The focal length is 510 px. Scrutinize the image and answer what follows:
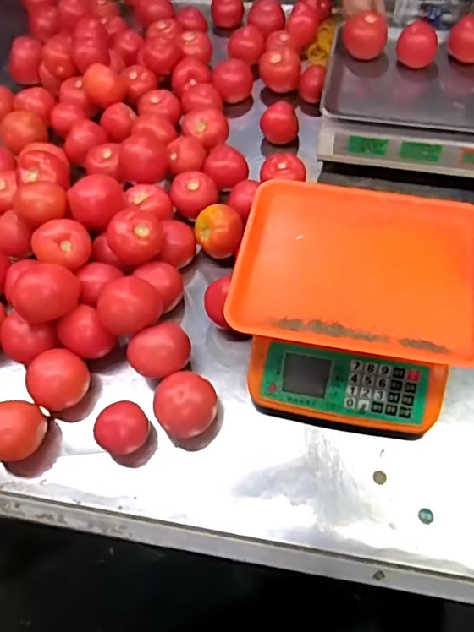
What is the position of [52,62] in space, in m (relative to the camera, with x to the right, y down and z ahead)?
(-0.331, -0.457, 0.933)

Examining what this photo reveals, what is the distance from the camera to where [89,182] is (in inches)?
28.82

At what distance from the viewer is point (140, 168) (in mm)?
794

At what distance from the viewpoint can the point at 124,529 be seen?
58.1 cm

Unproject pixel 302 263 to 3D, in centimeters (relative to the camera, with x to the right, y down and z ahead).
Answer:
(8.2, -6.5, 62.1)

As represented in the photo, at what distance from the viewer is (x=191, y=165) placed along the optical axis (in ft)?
2.757

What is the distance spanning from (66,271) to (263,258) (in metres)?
0.253

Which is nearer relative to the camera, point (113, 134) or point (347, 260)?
point (347, 260)

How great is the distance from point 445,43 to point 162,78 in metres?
0.524

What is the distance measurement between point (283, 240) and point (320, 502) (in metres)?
0.322

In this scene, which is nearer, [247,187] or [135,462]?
[135,462]

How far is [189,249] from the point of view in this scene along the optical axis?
0.756 meters

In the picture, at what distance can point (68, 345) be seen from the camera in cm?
67.5

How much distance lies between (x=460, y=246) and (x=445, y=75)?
1.371ft

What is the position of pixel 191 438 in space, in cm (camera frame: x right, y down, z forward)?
(-5.6, 15.7, 65.6)

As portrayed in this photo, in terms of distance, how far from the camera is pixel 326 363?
0.602 m

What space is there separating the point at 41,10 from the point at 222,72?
1.640ft

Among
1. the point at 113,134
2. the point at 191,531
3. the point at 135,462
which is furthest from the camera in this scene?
the point at 113,134

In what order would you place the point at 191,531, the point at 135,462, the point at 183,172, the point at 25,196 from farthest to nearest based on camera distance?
the point at 183,172
the point at 25,196
the point at 135,462
the point at 191,531

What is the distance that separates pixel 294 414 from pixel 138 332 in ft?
0.721

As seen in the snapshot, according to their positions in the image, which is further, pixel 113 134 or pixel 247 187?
pixel 113 134

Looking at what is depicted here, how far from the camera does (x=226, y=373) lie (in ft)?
2.291

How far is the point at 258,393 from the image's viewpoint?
2.063 feet
